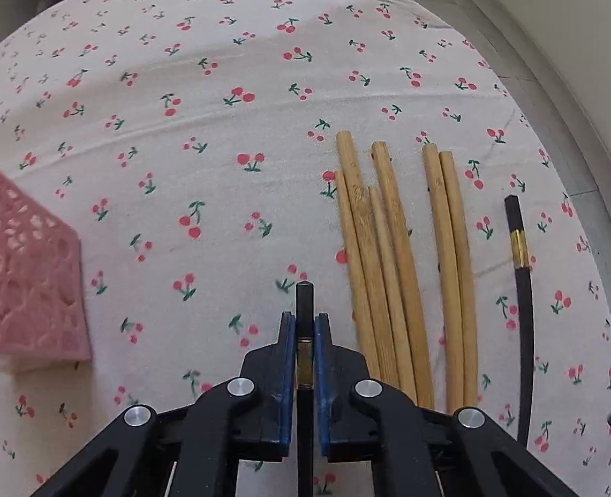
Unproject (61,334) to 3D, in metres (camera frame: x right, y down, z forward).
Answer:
(-0.102, 0.036, 0.107)

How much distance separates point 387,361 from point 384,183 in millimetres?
83

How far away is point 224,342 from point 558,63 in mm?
780

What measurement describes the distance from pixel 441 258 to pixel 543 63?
0.734m

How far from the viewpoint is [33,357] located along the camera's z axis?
3.36 inches

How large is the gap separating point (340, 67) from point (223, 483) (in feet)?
0.677

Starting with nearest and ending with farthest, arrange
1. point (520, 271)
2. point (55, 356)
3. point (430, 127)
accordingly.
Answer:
point (55, 356)
point (520, 271)
point (430, 127)

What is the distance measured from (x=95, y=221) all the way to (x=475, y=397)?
0.678ft

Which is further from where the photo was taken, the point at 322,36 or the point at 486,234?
the point at 322,36

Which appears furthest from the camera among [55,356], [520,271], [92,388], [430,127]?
[430,127]

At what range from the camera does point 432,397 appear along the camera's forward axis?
127 mm

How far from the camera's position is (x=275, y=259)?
0.145 m

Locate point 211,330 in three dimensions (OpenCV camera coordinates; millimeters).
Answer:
(-40, 35, 134)

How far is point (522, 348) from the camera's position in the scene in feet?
0.444

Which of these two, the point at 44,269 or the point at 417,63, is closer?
the point at 44,269

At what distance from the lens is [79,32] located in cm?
18.7

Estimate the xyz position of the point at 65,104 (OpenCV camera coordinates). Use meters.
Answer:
(-0.163, -0.097, 0.164)

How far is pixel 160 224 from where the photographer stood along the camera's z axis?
0.486 feet

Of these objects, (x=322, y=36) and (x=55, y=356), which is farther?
(x=322, y=36)

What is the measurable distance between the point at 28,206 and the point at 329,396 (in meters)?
0.133

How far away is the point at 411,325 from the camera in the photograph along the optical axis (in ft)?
0.444

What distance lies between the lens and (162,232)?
14.7 cm

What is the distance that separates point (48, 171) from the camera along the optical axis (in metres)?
0.155
